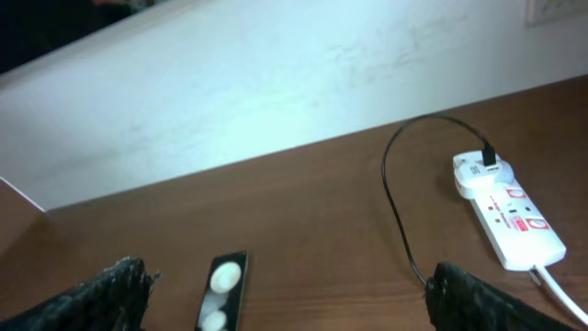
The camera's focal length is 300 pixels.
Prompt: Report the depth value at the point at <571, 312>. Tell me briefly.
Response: The depth of the point at <571, 312> is 12.1 inches.

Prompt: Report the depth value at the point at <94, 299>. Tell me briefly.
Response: The depth of the point at <94, 299> is 2.7 inches.

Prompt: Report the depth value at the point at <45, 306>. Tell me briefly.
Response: The depth of the point at <45, 306> is 2.4 inches.

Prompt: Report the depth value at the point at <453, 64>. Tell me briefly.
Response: The depth of the point at <453, 64> is 23.7 inches.

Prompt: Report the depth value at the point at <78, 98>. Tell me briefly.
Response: The depth of the point at <78, 98> is 28.1 inches.

